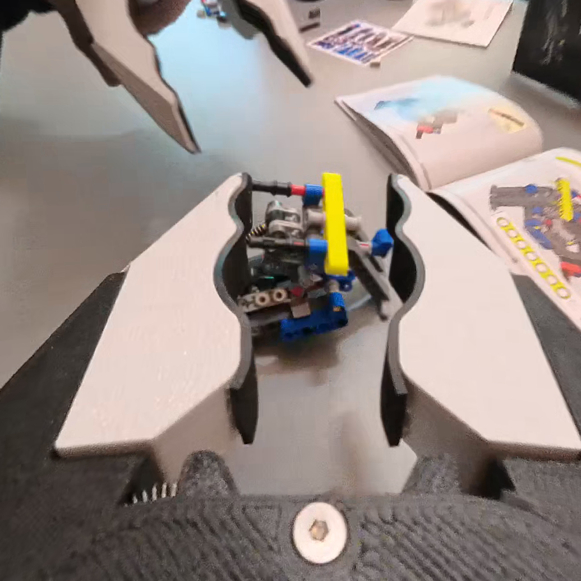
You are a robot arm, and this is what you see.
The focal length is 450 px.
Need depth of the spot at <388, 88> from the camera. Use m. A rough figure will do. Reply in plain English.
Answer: The camera is separated from the spot at <388, 88> by 0.37 metres.
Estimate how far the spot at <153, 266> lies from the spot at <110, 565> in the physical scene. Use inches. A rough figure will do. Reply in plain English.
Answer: The segment joining the spot at <110, 565> and the spot at <153, 266> has a length of 2 inches.
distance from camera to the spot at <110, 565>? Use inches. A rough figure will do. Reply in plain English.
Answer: The depth of the spot at <110, 565> is 2 inches.
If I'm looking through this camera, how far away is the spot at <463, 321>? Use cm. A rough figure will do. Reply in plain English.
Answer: The spot at <463, 321> lies at roughly 8 centimetres from the camera.
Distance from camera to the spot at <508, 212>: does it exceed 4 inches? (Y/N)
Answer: Y.
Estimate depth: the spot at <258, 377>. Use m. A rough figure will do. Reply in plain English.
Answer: The estimated depth of the spot at <258, 377> from the camera is 0.22 metres.
